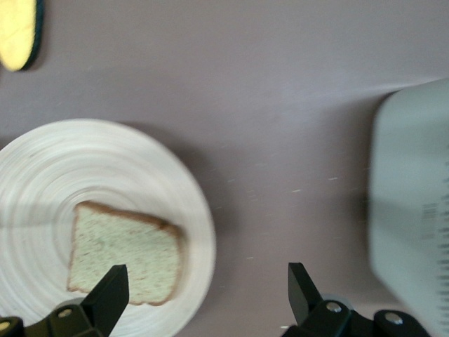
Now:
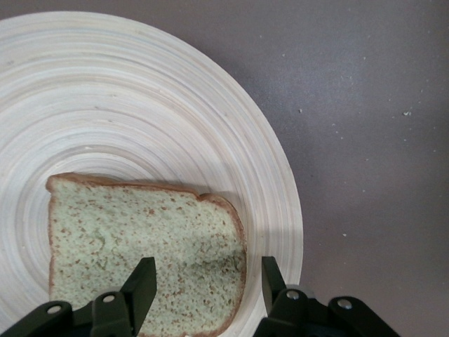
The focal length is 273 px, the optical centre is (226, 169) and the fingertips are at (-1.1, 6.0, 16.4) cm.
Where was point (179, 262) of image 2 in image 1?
[144, 262]
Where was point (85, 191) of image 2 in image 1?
[95, 215]
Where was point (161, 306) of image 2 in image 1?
[131, 285]
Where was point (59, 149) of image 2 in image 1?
[83, 187]
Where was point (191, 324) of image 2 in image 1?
[147, 296]
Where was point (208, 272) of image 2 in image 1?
[160, 269]
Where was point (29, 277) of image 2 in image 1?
[57, 258]
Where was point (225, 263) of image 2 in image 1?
[170, 265]
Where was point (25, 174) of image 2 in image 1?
[62, 198]
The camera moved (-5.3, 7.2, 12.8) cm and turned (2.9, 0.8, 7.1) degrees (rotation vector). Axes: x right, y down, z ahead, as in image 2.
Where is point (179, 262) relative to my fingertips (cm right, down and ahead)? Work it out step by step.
Same point in image 1: (144, 262)
Lens distortion: small
Corrected for the turn = (144, 262) rotated by (-2.9, -0.8, -7.1) degrees = (151, 288)
Disparity in x = 151 − 179 = -28 px
Pixels from centre = 151 − 226 = -75 px
Depth = (focal length × move right − pixels from centre × move ahead) ÷ disparity = (273 × (-5.3) − (-75) × 12.8) ÷ (-28) = (-1446.9 − (-960)) ÷ (-28) = -486.9 ÷ (-28) = 17.4 cm
Right of the camera = (x − centre x) × depth ÷ focal length = (179 − 226) × 17.4 ÷ 273 = -3.0 cm
Down from the camera = (y − centre y) × depth ÷ focal length = (262 − 169) × 17.4 ÷ 273 = 5.9 cm
Offset = (right, down, depth) − fingertips = (-3.0, 5.9, 17.4) − (-1.1, 6.0, 16.4) = (-1.9, -0.1, 1.0) cm
Between the fingers? maybe
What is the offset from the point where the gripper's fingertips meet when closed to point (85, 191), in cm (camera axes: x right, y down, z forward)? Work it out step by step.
Same point in image 1: (95, 215)
Lens distortion: small
Corrected for the turn = (95, 215) rotated by (-2.9, -0.8, -7.1) degrees = (96, 246)
Disparity in y = 246 − 191 = 55 px
Pixels from centre = 246 − 169 = 77 px
Depth = (focal length × move down − pixels from centre × move ahead) ÷ disparity = (273 × 7.2 − 77 × 12.8) ÷ 55 = (1965.6 − 985.6) ÷ 55 = 980 ÷ 55 = 17.8 cm
Right of the camera = (x − centre x) × depth ÷ focal length = (85 − 226) × 17.8 ÷ 273 = -9.2 cm
Down from the camera = (y − centre y) × depth ÷ focal length = (191 − 169) × 17.8 ÷ 273 = 1.4 cm
Offset = (right, down, depth) − fingertips = (-9.2, 1.4, 17.8) − (-1.1, 6.0, 16.4) = (-8.1, -4.6, 1.4) cm
Between the fingers? no
